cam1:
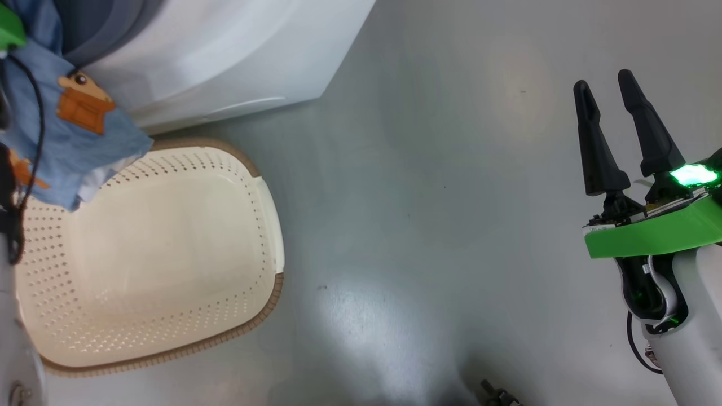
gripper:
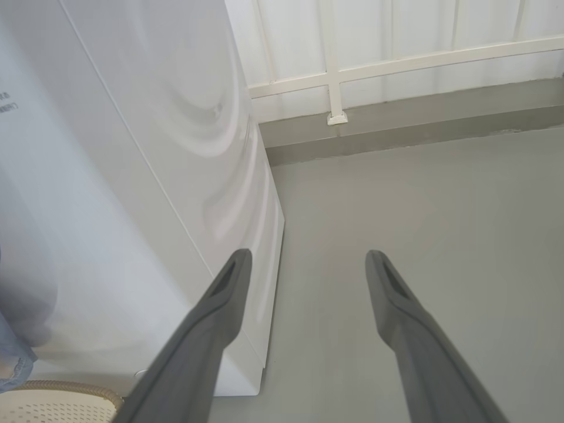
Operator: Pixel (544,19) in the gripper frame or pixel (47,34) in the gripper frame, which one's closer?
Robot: Pixel (47,34) in the gripper frame.
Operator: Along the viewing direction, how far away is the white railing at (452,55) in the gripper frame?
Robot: 92.0 centimeters.
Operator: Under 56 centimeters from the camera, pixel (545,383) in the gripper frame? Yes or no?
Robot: Yes.
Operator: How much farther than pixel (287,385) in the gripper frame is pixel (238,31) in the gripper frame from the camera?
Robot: 54.8 centimeters.
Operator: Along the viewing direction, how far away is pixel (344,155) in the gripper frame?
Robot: 104.0 centimeters.
